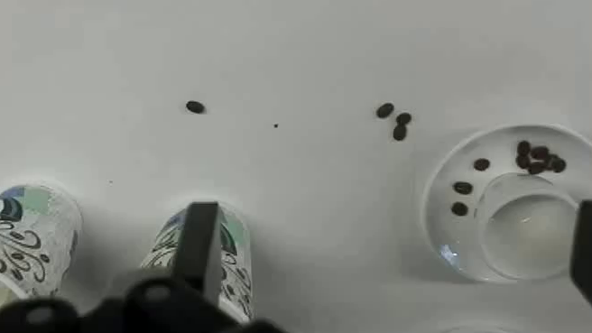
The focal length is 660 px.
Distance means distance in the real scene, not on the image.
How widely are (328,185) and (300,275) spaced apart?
0.257 feet

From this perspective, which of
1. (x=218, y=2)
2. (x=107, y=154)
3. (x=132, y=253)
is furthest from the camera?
(x=132, y=253)

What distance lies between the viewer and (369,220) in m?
0.458

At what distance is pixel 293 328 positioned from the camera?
1.662 feet

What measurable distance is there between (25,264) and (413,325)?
0.278m

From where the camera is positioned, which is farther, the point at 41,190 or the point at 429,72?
the point at 41,190

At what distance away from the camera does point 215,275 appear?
141mm

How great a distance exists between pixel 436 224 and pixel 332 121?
103 mm

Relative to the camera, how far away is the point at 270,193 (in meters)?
0.451

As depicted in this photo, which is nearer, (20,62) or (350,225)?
(20,62)

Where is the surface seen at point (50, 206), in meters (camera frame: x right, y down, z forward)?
(-0.165, 0.026, 0.440)

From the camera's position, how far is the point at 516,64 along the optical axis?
40.2 cm

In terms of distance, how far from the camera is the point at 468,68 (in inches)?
15.89

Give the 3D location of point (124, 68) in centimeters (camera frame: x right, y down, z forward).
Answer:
(-10.8, -6.2, 41.0)

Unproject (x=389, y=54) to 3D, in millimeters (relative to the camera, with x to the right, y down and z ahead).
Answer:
(56, -68, 401)

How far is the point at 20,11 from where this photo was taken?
394 mm

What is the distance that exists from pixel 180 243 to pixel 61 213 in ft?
1.100

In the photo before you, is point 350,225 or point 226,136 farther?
point 350,225

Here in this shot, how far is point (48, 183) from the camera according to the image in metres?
0.453

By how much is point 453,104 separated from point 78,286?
0.992 ft

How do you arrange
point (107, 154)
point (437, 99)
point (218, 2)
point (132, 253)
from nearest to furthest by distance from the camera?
point (218, 2), point (437, 99), point (107, 154), point (132, 253)

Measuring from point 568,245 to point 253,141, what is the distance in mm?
212

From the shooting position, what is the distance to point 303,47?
40.1 cm
